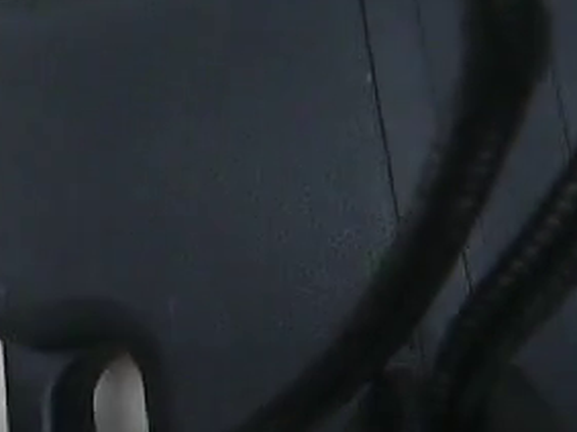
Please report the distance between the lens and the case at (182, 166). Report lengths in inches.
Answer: Around 8.7in.
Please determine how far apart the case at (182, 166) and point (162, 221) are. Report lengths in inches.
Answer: Around 0.5in.
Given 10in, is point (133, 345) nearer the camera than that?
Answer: Yes.
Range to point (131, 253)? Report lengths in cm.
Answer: Around 22.0cm.
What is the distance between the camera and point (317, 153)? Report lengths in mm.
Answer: Around 215mm.
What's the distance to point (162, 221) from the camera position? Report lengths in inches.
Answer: Around 8.7in.
